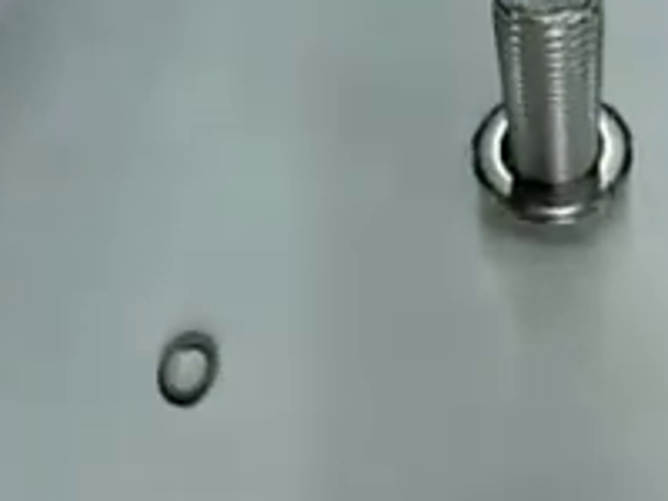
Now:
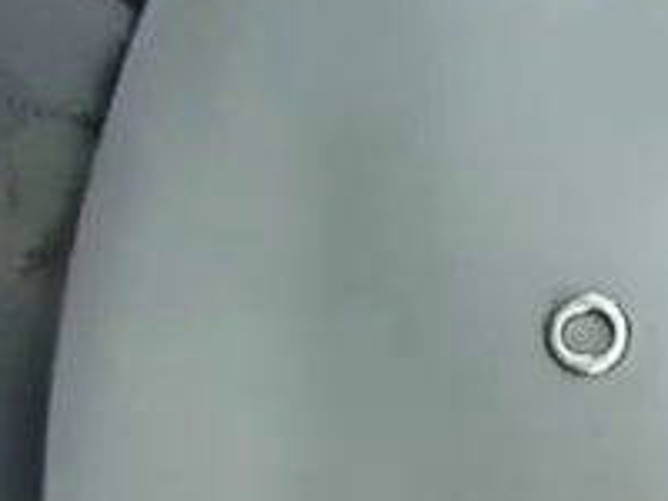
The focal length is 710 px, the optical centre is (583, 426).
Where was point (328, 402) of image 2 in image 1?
[28, 424]
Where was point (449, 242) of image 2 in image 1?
[117, 282]
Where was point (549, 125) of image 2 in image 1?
[212, 161]
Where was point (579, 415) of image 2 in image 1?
[181, 441]
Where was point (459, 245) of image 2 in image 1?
[123, 285]
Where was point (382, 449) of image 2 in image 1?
[55, 465]
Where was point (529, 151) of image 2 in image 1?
[190, 190]
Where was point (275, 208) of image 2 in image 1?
[16, 253]
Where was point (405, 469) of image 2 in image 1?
[68, 482]
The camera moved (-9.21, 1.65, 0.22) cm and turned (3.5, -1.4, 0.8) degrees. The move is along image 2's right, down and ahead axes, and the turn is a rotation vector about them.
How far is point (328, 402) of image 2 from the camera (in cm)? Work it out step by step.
Match in image 1: (28, 424)
Lens distortion: too large to triangulate
Depth by eye ≈ 15.4 cm
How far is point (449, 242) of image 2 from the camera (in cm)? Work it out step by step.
Match in image 1: (117, 282)
Lens distortion: too large to triangulate
Depth by eye ≈ 16.5 cm
